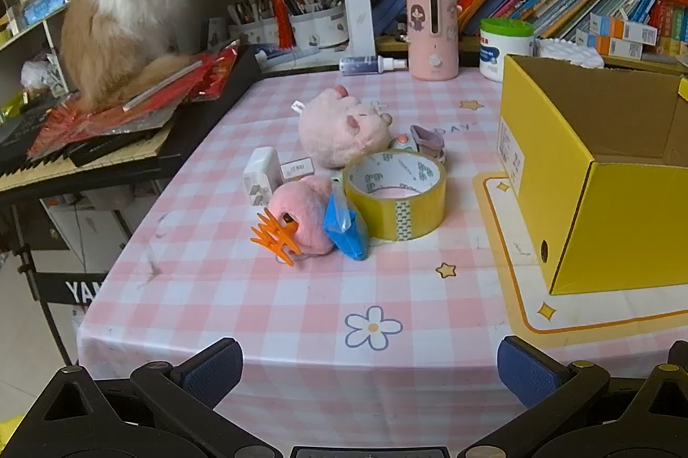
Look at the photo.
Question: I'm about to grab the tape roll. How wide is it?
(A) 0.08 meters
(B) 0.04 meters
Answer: A

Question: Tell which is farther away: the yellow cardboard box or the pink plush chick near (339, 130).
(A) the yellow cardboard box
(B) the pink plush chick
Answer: B

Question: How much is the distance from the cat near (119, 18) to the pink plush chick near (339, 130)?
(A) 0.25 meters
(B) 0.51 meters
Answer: B

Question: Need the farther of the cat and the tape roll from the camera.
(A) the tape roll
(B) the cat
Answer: B

